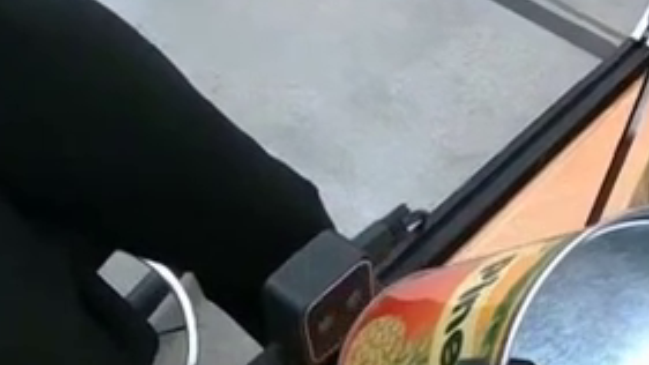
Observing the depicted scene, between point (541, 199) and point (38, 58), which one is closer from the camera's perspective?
point (541, 199)

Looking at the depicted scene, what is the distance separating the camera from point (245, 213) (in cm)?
69.3

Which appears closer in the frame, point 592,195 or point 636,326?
point 636,326

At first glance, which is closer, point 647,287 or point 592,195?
point 647,287

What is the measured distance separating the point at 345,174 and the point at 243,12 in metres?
0.56

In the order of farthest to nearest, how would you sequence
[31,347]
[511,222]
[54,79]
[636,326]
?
[54,79]
[31,347]
[511,222]
[636,326]

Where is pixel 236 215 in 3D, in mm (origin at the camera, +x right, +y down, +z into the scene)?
(-76, 32, 690)

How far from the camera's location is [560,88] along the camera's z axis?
1.63m

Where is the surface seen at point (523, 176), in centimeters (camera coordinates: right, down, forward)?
(12.0, -0.4, 44.0)

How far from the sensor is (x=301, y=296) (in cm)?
32.0

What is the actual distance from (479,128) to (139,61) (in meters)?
0.99

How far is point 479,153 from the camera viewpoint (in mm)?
1514

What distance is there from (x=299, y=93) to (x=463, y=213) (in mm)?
1257

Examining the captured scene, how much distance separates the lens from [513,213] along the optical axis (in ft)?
1.39

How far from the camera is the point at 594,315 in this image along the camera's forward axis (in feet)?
0.39

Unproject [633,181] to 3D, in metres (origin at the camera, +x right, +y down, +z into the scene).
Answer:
(0.188, -0.002, 0.433)

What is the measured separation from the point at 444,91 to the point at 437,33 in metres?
0.20

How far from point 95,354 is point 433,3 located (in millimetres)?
1460

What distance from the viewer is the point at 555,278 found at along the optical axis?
11.9 cm

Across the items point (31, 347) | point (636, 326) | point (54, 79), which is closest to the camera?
point (636, 326)

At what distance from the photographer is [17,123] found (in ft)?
2.15

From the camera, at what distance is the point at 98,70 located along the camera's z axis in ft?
2.21

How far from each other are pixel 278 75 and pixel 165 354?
0.72 metres
